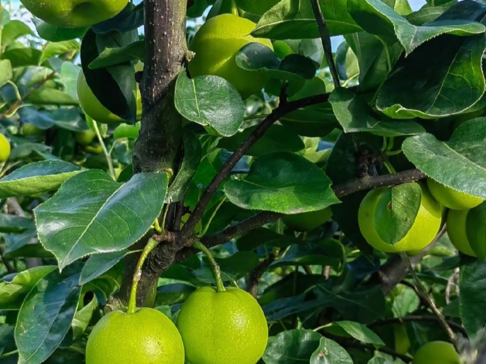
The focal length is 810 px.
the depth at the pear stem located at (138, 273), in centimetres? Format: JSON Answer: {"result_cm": 52.1}
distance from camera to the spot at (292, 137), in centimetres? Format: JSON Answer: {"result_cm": 58.1}
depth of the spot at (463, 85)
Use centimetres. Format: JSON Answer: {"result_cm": 48.1}
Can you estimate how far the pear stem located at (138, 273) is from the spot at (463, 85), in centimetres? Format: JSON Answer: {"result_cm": 23.2}
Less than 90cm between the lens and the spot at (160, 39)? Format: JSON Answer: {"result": true}
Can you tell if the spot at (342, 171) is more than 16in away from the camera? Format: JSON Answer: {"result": true}
